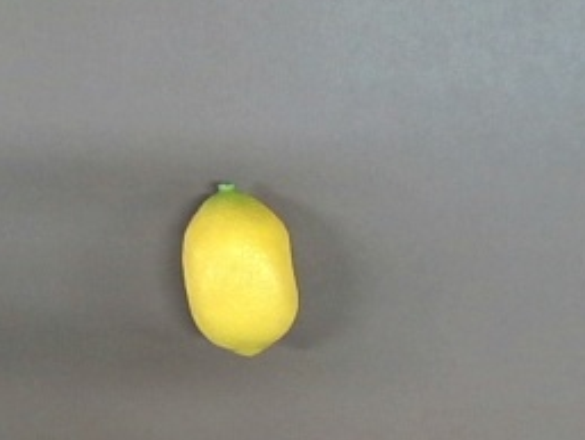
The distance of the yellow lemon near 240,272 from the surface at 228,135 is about 3.4 inches.
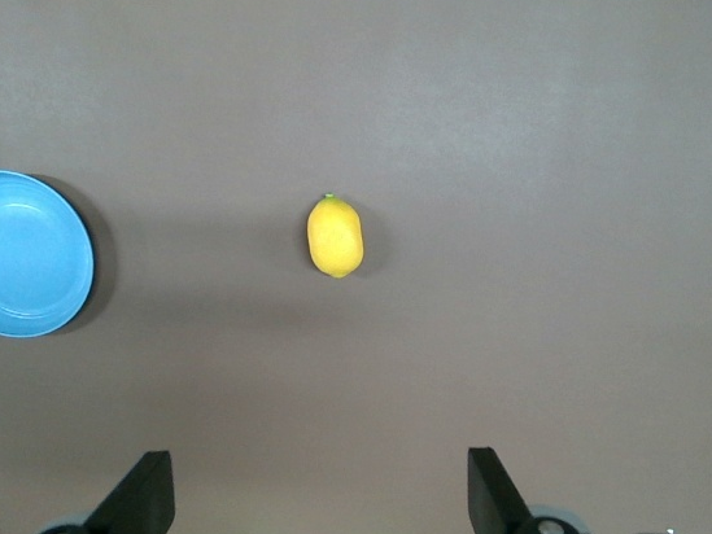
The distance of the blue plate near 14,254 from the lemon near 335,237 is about 15.5 inches.
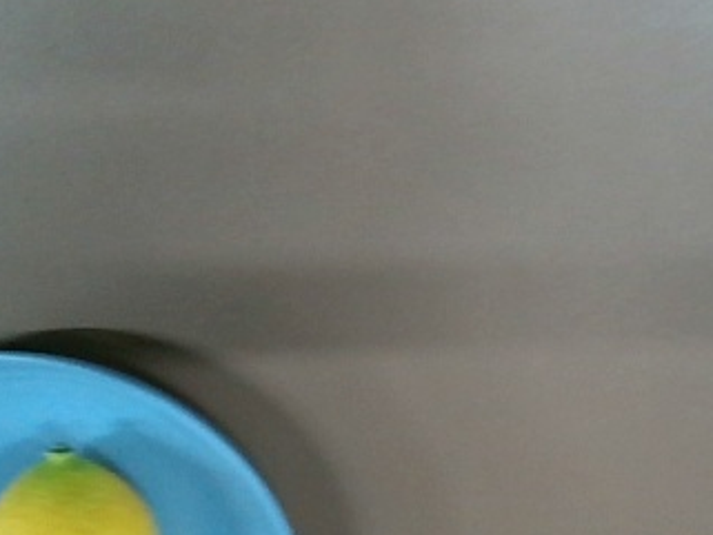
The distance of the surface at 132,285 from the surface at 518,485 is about 6.5 inches.
